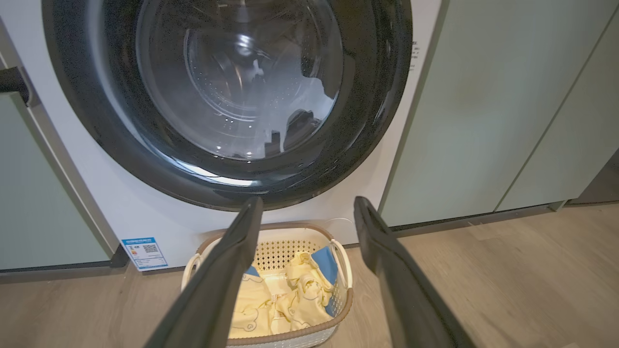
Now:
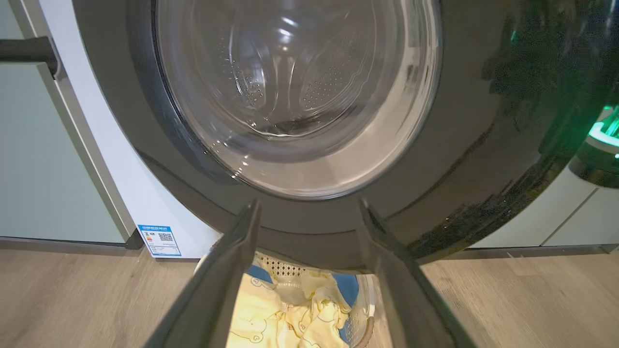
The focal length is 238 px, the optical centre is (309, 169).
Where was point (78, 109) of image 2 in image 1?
[53, 134]
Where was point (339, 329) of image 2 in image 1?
[325, 307]
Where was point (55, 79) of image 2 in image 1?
[28, 106]
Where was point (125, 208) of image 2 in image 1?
[106, 225]
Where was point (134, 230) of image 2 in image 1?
[118, 246]
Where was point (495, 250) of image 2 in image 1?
[457, 221]
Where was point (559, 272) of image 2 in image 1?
[515, 233]
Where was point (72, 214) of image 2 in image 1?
[53, 238]
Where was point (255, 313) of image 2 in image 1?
[246, 304]
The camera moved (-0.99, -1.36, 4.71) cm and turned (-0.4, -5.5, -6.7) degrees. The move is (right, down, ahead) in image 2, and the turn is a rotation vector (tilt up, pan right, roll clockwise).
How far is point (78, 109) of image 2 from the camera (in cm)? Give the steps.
Match in image 1: (53, 134)
Lens distortion: too large to triangulate
Depth ≈ 34.6 cm
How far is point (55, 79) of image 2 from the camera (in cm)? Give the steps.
Match in image 1: (28, 106)
Lens distortion: too large to triangulate
Depth ≈ 31.4 cm
